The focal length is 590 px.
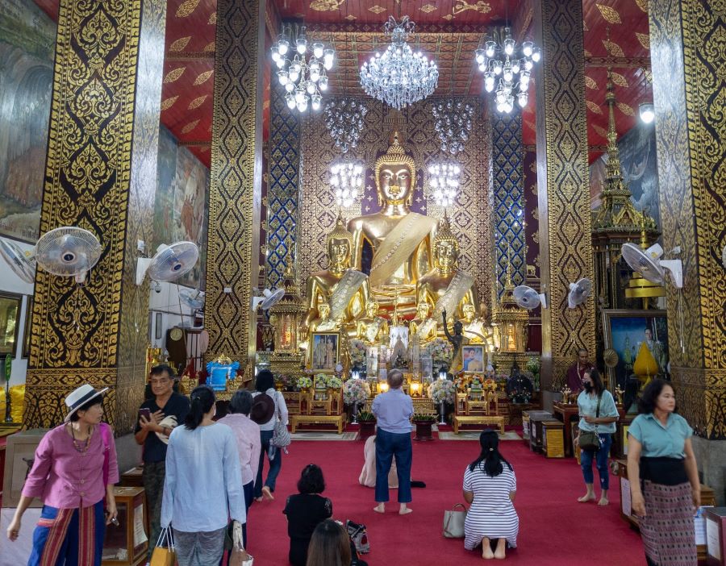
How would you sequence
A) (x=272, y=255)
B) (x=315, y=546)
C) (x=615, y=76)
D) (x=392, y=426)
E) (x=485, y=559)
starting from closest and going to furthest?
(x=315, y=546) → (x=485, y=559) → (x=392, y=426) → (x=615, y=76) → (x=272, y=255)

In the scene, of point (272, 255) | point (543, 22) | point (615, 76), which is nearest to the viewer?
point (543, 22)

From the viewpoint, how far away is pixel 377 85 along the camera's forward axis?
10758 mm

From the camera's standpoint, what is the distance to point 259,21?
916 cm

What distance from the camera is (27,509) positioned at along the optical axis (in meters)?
3.74

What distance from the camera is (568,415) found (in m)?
7.15

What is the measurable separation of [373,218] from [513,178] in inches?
135

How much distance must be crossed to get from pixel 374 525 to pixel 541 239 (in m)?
5.53

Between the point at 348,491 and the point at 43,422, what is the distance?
2.66 metres

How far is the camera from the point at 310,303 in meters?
12.7

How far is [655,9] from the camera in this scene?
16.7 ft

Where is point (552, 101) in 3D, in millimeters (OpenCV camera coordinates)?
(2764, -2658, 8680)

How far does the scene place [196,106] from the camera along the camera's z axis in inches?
542

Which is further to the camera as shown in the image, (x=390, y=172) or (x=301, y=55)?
(x=390, y=172)

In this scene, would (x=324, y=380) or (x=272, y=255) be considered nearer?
(x=324, y=380)

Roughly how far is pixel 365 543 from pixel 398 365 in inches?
251

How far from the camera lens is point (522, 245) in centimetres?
1384

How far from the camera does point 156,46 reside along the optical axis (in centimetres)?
513

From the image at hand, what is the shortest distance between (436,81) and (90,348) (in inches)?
352

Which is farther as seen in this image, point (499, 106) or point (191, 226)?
point (191, 226)

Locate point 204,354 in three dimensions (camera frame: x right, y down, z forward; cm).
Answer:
(-220, 99, 826)

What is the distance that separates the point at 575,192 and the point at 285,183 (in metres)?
7.60

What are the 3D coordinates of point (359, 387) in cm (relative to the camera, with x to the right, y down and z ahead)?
(-6, 166, 944)
